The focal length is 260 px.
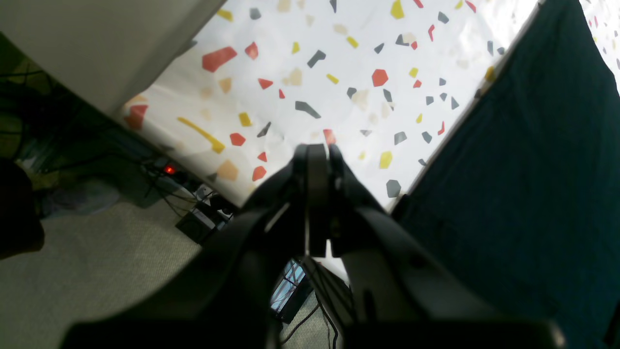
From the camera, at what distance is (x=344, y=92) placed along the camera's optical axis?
0.619 ft

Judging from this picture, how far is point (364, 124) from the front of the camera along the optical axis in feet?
0.64

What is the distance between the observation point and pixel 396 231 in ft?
0.24

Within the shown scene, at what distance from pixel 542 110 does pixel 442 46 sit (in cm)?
12.2

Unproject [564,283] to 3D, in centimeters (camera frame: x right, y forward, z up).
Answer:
(25.8, 26.7, -11.0)

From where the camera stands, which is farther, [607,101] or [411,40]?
[607,101]

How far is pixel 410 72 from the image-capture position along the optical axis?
20.2 cm

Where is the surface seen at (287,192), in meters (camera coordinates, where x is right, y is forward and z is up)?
(-0.009, 0.092, -0.005)

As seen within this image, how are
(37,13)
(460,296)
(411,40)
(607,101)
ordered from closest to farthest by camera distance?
(460,296)
(37,13)
(411,40)
(607,101)

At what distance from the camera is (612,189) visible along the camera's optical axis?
0.895 feet

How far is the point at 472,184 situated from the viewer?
0.746ft

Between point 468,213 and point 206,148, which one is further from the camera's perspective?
point 468,213

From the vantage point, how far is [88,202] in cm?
72.2

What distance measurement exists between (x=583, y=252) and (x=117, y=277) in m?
1.06

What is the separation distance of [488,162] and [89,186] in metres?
0.93

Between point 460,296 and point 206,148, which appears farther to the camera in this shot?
point 206,148

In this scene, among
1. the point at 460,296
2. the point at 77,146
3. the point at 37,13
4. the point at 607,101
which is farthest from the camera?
the point at 77,146

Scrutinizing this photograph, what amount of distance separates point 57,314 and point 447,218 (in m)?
1.10

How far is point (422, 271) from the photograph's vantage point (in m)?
0.06

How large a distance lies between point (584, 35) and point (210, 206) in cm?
88.3

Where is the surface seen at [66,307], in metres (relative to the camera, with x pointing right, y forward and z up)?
(-0.742, 0.772, -0.389)

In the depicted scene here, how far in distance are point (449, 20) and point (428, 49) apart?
3.1cm

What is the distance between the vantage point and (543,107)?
24.1 cm
